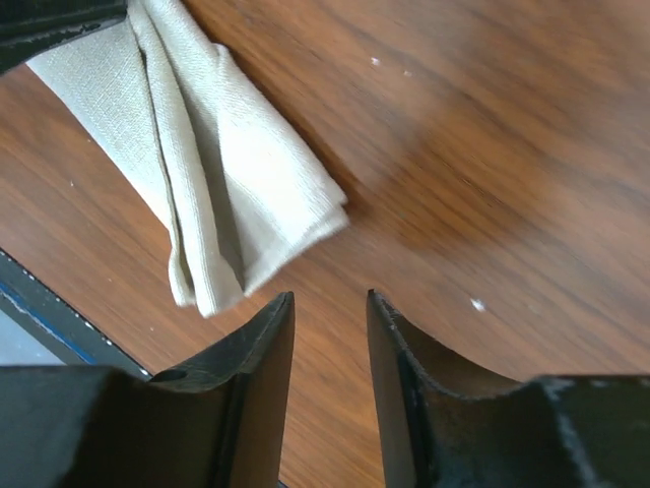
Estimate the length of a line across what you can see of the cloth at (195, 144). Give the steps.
True size ≈ 12.2 cm
Edges: (120, 23), (275, 272)
Apparent size = √((275 − 120)² + (272 − 23)²) = 293 px
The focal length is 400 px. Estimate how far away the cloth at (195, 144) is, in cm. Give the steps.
Distance from the camera = focal length × true size ÷ apparent size = 400 × 12.2 ÷ 293 = 16.7 cm
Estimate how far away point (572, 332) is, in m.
0.157
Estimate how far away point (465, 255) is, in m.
0.160
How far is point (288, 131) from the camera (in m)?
0.158
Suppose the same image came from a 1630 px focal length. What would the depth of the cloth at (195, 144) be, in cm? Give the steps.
Distance from the camera = focal length × true size ÷ apparent size = 1630 × 12.2 ÷ 293 = 67.9 cm
